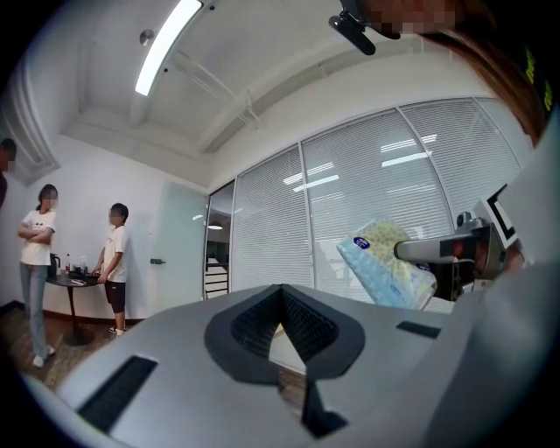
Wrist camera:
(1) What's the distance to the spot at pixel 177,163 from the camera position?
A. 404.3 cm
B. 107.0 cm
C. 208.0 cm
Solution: C.
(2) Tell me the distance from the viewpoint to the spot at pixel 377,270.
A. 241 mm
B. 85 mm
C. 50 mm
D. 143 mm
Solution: D.
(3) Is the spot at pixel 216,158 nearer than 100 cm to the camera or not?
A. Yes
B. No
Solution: B.
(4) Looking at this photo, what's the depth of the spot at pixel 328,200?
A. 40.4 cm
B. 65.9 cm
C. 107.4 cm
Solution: C.
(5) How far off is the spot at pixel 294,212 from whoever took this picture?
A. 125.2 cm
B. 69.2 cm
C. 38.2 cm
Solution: A.
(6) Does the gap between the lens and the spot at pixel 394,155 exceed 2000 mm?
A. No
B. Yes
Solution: A.
